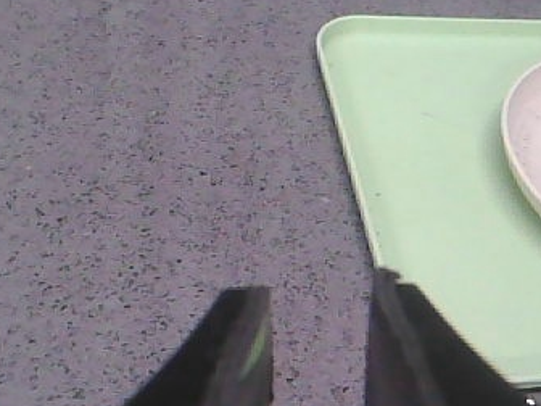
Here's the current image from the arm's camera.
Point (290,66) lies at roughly 48 centimetres from the camera.
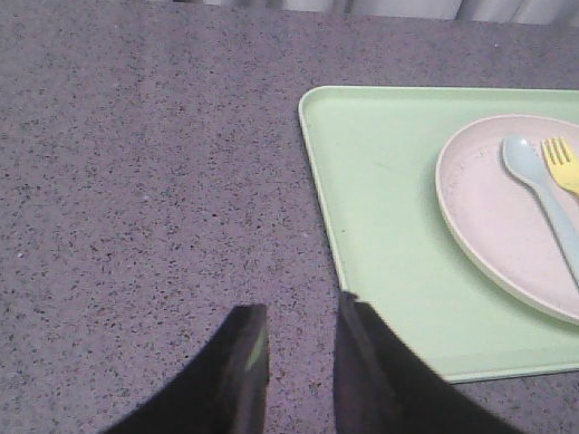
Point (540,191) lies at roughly 41 centimetres from the camera.
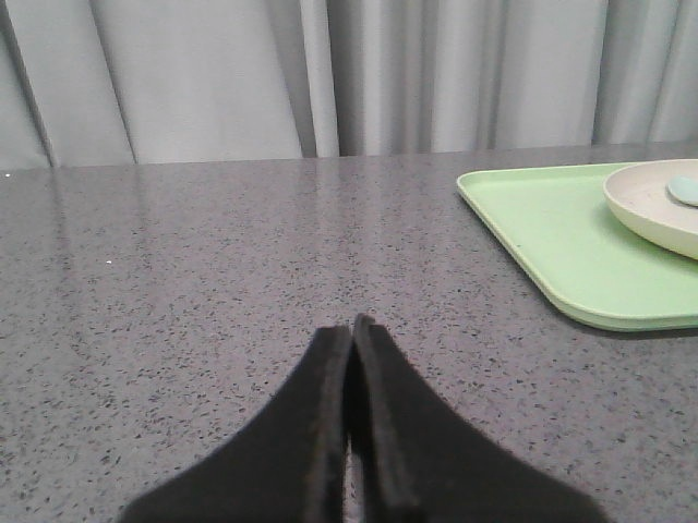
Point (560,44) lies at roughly 61 centimetres from the camera.
